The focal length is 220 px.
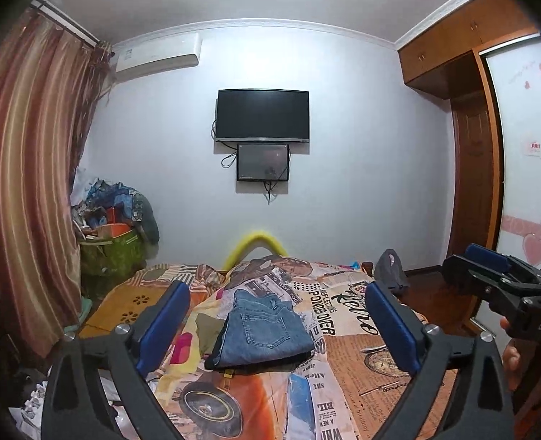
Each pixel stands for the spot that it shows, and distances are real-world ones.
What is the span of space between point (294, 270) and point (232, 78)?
1579 mm

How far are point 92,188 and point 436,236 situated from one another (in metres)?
3.44

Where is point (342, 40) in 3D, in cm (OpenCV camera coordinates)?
(68.3, -174.4, 151.9)

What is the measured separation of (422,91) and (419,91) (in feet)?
0.17

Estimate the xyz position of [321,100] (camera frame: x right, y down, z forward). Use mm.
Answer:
(428, -1015, 1631)

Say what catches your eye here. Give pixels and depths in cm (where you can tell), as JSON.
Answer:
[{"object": "patterned bedspread", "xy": [352, 352], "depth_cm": 47.5}, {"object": "wardrobe", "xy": [470, 141]}]

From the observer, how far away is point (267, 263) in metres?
1.02

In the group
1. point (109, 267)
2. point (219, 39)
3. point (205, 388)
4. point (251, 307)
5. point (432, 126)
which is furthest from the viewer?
point (432, 126)

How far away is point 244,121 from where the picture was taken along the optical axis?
5.122ft

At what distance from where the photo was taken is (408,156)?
5.812 feet

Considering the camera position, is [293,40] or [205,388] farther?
[293,40]

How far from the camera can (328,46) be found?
1.53 m

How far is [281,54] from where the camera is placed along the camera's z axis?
1.53 meters

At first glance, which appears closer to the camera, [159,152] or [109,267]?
[109,267]

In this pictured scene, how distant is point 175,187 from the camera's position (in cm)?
167.2

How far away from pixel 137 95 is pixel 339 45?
1948 millimetres

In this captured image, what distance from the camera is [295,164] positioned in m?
1.72

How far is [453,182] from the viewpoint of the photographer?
1.80 m
